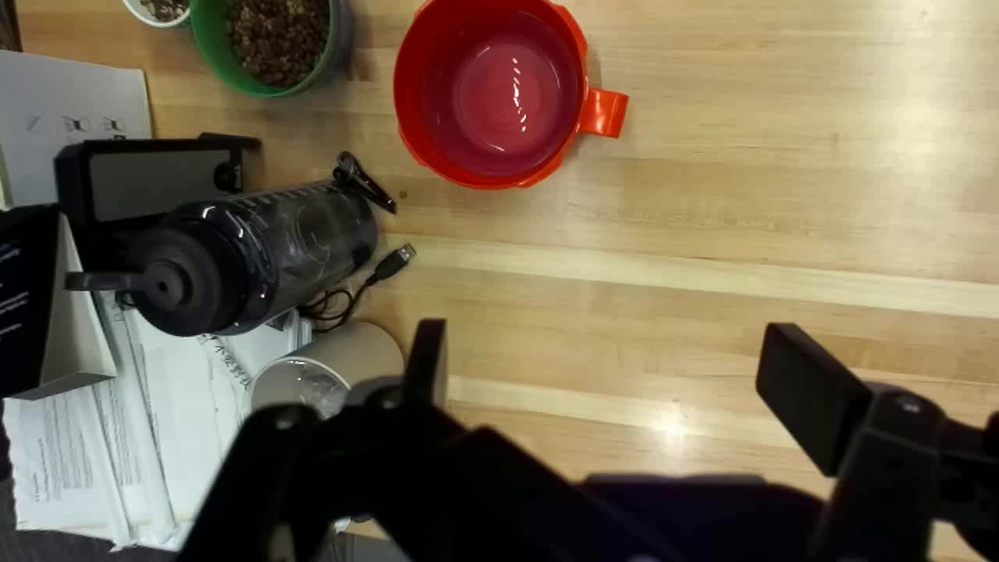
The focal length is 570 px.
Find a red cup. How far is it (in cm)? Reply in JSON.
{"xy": [497, 100], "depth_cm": 47.0}
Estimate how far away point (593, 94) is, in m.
0.389
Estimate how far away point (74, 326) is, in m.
0.501
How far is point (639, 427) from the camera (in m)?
0.522
